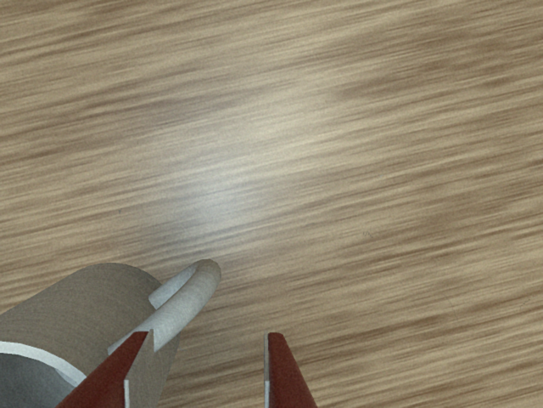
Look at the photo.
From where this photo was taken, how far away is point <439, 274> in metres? 0.234m
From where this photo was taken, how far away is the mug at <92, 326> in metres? 0.143m
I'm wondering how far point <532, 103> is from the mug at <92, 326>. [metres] 0.229m
